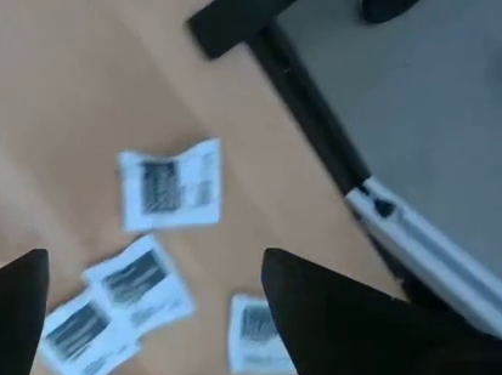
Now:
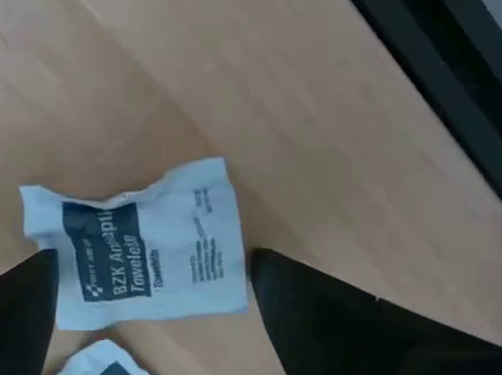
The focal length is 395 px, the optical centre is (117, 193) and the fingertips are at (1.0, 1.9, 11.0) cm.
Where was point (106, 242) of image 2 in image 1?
[159, 181]
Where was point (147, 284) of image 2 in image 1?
[175, 204]
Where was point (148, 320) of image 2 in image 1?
[173, 226]
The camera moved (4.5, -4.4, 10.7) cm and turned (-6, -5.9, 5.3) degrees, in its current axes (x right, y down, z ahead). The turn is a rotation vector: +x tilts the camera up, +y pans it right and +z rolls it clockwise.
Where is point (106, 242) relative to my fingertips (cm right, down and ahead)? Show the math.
Same point in image 1: (159, 181)
Lens distortion: small
Without the rotation = (159, 181) rotated by (6, 5.9, -5.3) degrees = (198, 133)
Shift in y = 133 − 242 = -109 px
Pixels from centre = 133 − 193 = -60 px
Depth = (focal length × move down − pixels from centre × move ahead) / shift = (395 × (-4.4) − (-60) × 10.7) / (-109) = (-1738 − (-642)) / (-109) = -1096 / (-109) = 10.1 cm
Right of the camera = (x − centre x) × depth / focal length = (106 − 117) × 10.1 / 395 = -0.3 cm
Down from the camera = (y − centre y) × depth / focal length = (242 − 193) × 10.1 / 395 = 1.3 cm
Offset = (right, down, depth) − fingertips = (-0.3, 1.3, 10.1) − (1.0, 1.9, 11.0) = (-1.3, -0.6, -0.9) cm
Between the fingers? yes
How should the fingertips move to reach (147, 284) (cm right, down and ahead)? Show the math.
Same point in image 1: (175, 204)
Lens distortion: small
Without the rotation = (175, 204) rotated by (6, 5.9, -5.3) degrees = (216, 155)
Shift in y = 155 − 284 = -129 px
Pixels from centre = 155 − 193 = -38 px
Depth = (focal length × move down − pixels from centre × move ahead) / shift = (395 × (-4.4) − (-38) × 10.7) / (-129) = (-1738 − (-406.6)) / (-129) = -1331.4 / (-129) = 10.3 cm
Right of the camera = (x − centre x) × depth / focal length = (147 − 117) × 10.3 / 395 = 0.8 cm
Down from the camera = (y − centre y) × depth / focal length = (284 − 193) × 10.3 / 395 = 2.4 cm
Offset = (right, down, depth) − fingertips = (0.8, 2.4, 10.3) − (1.0, 1.9, 11.0) = (-0.2, 0.5, -0.7) cm
Between the fingers? yes
